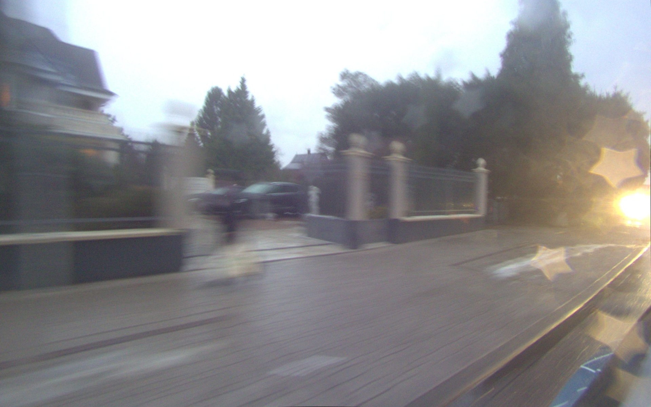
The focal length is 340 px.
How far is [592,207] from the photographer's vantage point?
16.1m

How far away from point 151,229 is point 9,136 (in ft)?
6.92

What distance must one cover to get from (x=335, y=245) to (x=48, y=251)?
19.3 ft

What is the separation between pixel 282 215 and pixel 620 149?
57.3 feet

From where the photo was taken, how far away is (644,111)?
56.7 feet

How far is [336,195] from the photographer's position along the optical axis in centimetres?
872

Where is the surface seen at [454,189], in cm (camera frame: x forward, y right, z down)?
(1363, 539, -41)

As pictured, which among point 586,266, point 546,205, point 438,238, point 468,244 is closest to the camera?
point 586,266

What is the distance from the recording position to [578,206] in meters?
15.3

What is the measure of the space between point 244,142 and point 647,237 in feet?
148

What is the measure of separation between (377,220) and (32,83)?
23.8 feet

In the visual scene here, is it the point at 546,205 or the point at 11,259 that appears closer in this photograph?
the point at 11,259

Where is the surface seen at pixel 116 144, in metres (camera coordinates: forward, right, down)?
(5.12, -3.11, -0.80)

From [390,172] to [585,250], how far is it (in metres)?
5.61

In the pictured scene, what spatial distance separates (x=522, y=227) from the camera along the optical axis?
14.2 metres

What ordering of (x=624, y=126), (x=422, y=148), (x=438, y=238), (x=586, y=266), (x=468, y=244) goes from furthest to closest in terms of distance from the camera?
(x=624, y=126), (x=422, y=148), (x=438, y=238), (x=468, y=244), (x=586, y=266)

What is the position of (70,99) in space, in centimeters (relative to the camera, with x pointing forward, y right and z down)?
(443, -331, -127)

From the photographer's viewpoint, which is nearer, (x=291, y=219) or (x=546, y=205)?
(x=291, y=219)

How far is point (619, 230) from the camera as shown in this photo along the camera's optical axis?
14210mm

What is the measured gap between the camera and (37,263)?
14.3 ft

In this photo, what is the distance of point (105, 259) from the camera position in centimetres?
497

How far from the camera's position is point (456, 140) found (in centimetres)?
1598
